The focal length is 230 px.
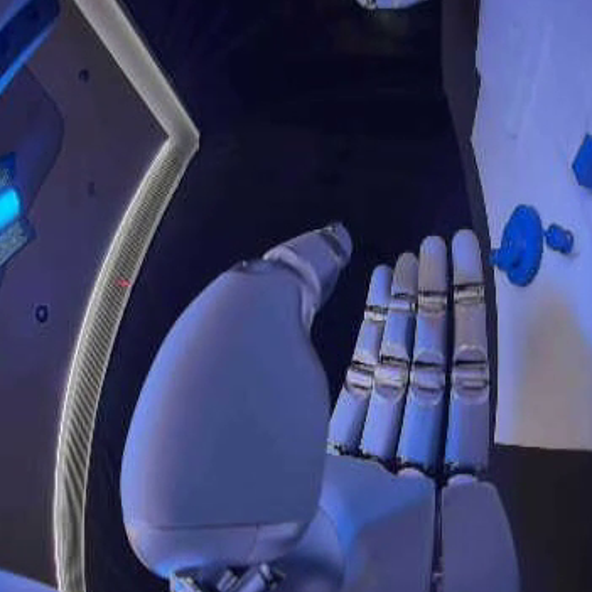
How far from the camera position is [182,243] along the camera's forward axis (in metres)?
1.143

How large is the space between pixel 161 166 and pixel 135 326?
87.7 centimetres

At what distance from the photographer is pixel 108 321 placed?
1.074 m

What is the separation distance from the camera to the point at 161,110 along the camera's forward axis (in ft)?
4.191

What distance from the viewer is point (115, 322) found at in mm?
1105

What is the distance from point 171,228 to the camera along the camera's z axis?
124.7 centimetres

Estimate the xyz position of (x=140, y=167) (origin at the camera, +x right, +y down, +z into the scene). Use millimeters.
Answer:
(-1037, -698, 1248)

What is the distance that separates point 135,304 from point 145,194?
1.896ft

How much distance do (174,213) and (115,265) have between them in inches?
17.45

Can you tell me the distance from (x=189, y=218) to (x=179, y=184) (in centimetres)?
39.4

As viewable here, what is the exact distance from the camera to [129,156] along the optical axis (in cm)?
118.2

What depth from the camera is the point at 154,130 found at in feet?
4.260

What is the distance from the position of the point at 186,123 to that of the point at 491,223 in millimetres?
1842

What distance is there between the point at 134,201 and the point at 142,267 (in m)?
0.346

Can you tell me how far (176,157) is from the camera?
1.407 m

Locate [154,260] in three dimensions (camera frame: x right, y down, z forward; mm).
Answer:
(-841, -180, 1208)

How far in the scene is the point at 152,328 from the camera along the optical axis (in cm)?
102.8

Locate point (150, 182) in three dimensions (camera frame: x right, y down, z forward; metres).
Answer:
(-0.964, -0.612, 1.288)
